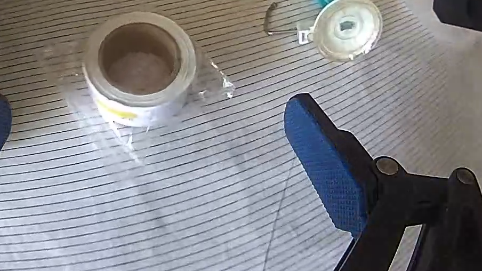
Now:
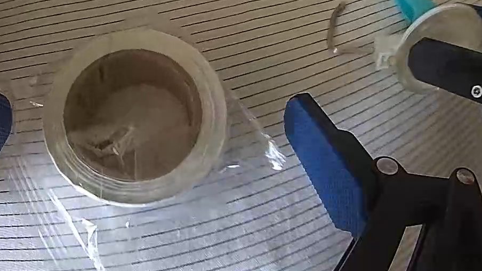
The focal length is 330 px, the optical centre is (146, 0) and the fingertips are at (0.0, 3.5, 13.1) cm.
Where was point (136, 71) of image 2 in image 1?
[136, 41]
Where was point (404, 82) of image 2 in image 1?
[323, 53]
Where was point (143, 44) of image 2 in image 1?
[143, 19]
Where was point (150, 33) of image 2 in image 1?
[147, 14]
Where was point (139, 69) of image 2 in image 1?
[138, 39]
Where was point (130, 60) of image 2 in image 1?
[133, 31]
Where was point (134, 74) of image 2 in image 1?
[134, 43]
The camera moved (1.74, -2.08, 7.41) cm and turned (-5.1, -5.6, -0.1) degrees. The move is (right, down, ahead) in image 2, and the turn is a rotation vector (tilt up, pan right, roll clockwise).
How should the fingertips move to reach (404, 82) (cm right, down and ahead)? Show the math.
In image 1: (323, 53)
Lens distortion: too large to triangulate
Estimated depth ≈ 11.9 cm
Right of the camera ≈ 12.4 cm
Down from the camera ≈ 4.0 cm
From the fingertips = (right, down, depth) − fingertips = (12.4, 4.0, 11.9) − (0.0, 3.5, 13.1) = (12.4, 0.5, -1.2) cm
Between the fingers? no
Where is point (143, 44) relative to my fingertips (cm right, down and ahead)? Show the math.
In image 1: (143, 19)
Lens distortion: small
Without the rotation = (143, 19) rotated by (5.1, 5.6, 0.1) degrees = (175, -10)
Shift in y = -10 − 44 = -54 px
Pixels from centre = -10 − 0 = -10 px
Depth = (focal length × move down − pixels from centre × move ahead) ÷ shift = (330 × (-2.08) − (-10) × 7.41) ÷ (-54) = (-686.4 − (-74.1)) ÷ (-54) = -612.3 ÷ (-54) = 11.3 cm
Right of the camera = (x − centre x) × depth ÷ focal length = (143 − 146) × 11.3 ÷ 330 = -0.1 cm
Down from the camera = (y − centre y) × depth ÷ focal length = (44 − 0) × 11.3 ÷ 330 = 1.5 cm
From the fingertips = (right, down, depth) − fingertips = (-0.1, 1.5, 11.3) − (0.0, 3.5, 13.1) = (-0.1, -2.0, -1.8) cm
Between the fingers? no
